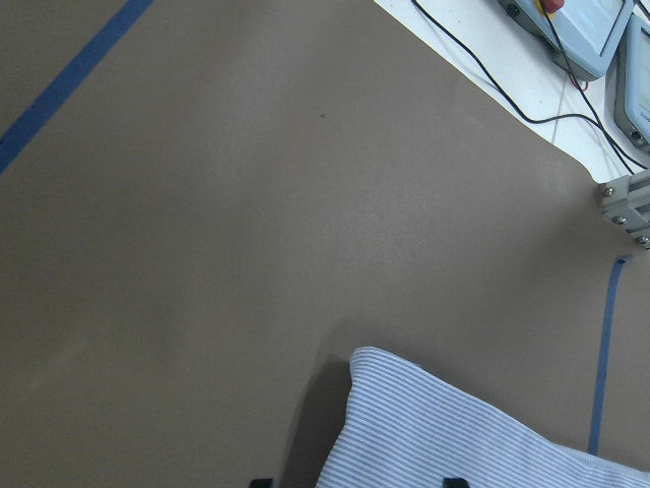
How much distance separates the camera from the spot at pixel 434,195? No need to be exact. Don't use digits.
Thirteen inches.
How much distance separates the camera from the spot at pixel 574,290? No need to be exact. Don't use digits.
Fourteen inches.
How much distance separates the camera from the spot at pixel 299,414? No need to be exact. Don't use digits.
Nine inches.
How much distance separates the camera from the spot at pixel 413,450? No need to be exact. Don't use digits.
Ten inches.
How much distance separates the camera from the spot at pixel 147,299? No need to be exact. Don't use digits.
Nine inches.
